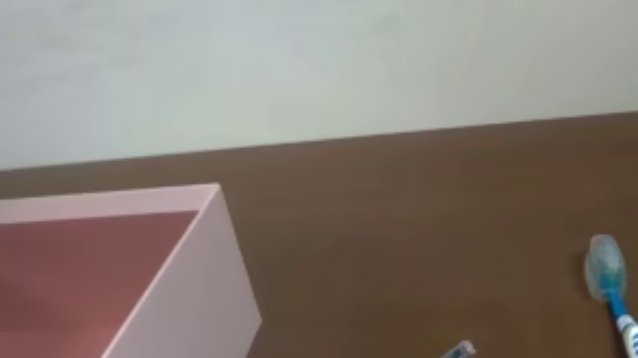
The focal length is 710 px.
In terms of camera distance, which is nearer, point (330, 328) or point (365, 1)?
point (330, 328)

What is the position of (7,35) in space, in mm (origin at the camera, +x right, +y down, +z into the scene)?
(-275, -128, 679)

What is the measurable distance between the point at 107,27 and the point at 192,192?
32.4cm

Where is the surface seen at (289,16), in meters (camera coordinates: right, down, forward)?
(-0.023, -0.139, 0.615)

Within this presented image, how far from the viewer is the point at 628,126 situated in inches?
21.91

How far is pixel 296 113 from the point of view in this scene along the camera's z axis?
65.5 cm

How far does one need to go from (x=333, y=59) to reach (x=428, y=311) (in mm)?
293

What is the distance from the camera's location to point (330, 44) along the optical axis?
61.8cm

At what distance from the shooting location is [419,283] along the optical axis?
42.3 cm

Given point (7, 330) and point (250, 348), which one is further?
point (7, 330)

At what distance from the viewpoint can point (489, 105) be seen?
612mm

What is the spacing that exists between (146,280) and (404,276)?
152mm

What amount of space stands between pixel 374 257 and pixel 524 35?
0.814ft

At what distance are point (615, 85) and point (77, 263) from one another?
44.0 cm

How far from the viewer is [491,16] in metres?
0.58

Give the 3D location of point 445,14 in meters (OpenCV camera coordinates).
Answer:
(0.107, -0.138, 0.584)

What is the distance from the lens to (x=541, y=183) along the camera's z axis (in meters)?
0.50

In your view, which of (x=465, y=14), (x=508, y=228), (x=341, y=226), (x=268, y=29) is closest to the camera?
(x=508, y=228)

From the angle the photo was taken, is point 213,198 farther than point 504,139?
No

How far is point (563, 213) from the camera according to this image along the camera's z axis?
0.46 meters

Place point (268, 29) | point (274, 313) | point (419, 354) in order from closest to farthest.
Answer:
point (419, 354) < point (274, 313) < point (268, 29)

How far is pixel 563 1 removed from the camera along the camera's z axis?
55.8 cm

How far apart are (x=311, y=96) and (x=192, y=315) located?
13.16 inches
